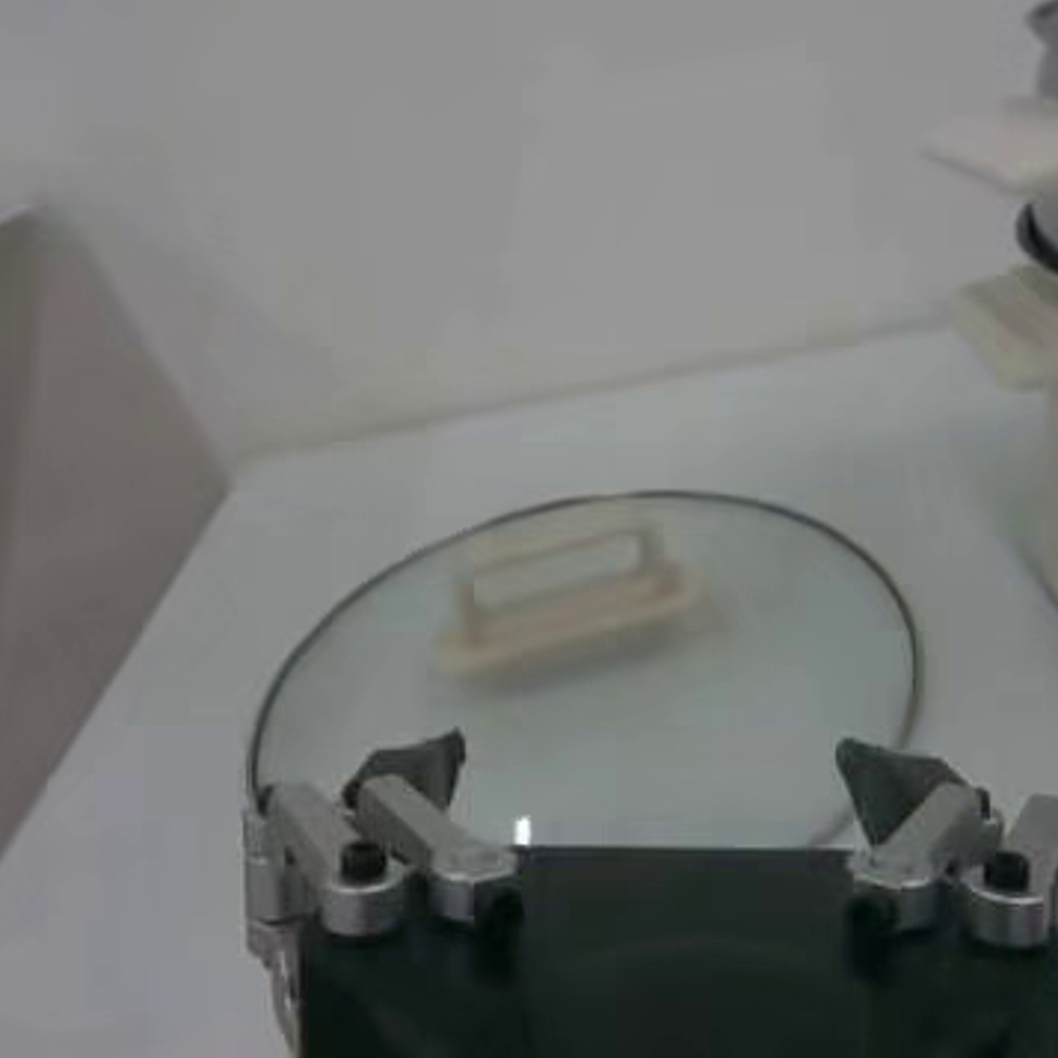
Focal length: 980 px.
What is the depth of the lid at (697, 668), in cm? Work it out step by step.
Real span ~ 28.3 cm
Opposite edges: (290, 663), (921, 672)
Apparent span = sqrt((921 - 290)**2 + (672 - 663)**2) = 631 px
Distance from the camera = focal length * real span / apparent span = 980 * 28.3 / 631 = 44.0 cm
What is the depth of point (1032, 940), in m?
0.141
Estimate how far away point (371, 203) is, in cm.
61.2
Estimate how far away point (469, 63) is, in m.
0.574
